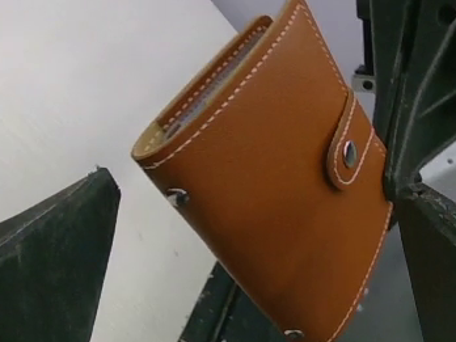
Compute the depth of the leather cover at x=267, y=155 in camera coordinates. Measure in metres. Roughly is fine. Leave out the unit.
0.16
